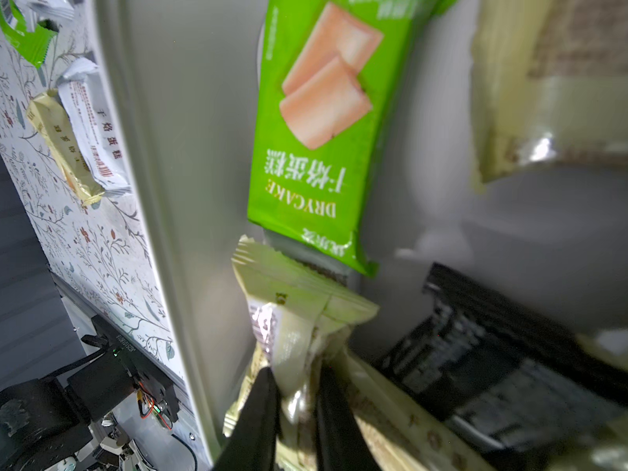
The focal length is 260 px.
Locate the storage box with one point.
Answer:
[162,163]

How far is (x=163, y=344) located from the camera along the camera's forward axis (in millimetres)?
273

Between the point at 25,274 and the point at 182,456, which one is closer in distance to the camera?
the point at 182,456

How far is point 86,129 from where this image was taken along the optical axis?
0.533 ft

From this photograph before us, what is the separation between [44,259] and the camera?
18.40 inches

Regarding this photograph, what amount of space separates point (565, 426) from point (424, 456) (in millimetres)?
36

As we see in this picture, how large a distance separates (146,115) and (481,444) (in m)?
0.128

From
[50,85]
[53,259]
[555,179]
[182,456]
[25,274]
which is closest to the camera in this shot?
[555,179]

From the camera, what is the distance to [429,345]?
0.081 meters

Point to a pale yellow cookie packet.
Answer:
(292, 322)

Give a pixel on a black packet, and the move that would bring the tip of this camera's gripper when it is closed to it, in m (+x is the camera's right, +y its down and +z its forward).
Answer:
(505,355), offset (0.053, -0.021, -0.027)

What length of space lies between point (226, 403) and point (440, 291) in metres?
0.104

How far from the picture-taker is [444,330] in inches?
3.00

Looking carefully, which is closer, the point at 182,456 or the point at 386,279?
the point at 386,279

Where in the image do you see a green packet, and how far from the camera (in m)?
(318,123), 0.072 m

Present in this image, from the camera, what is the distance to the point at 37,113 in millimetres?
181

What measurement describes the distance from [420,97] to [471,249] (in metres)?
0.044

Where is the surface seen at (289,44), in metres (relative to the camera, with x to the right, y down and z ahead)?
(-0.007, -0.048, 0.069)

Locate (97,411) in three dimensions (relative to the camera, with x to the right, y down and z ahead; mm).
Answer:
(-264, 199, 309)

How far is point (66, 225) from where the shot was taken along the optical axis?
0.313 meters

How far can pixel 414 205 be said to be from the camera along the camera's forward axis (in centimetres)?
8.7
